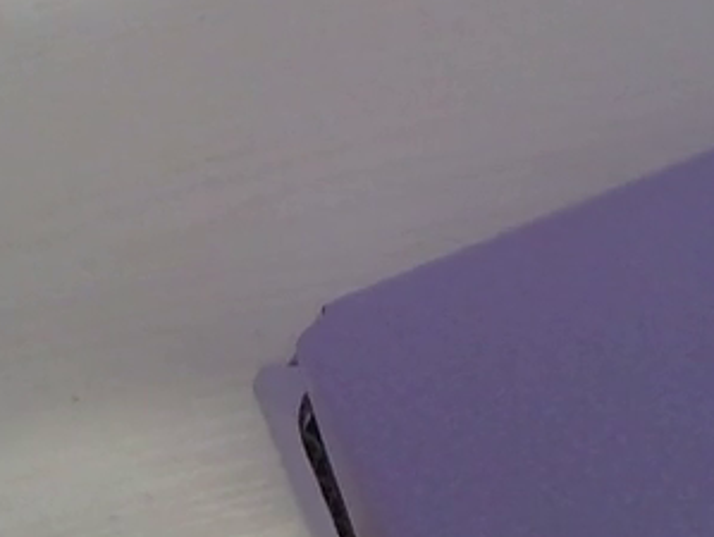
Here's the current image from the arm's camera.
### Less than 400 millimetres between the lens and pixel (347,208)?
yes

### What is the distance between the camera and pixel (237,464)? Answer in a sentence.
The camera is 186 millimetres from pixel (237,464).

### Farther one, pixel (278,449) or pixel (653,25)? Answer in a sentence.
It would be pixel (653,25).

